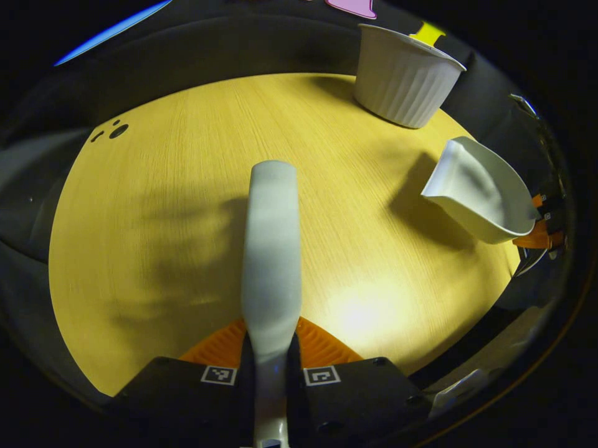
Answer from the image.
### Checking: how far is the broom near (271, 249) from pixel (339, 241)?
Roughly 11.3 cm

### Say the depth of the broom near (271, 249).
Roughly 10.8 cm

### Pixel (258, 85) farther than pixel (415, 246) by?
Roughly 10.4 cm

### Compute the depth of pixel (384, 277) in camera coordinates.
Roughly 19.6 cm

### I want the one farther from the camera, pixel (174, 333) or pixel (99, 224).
Pixel (99, 224)

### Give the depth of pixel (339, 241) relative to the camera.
Roughly 20.6 cm

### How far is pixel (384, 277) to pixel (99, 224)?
Roughly 37.0 cm

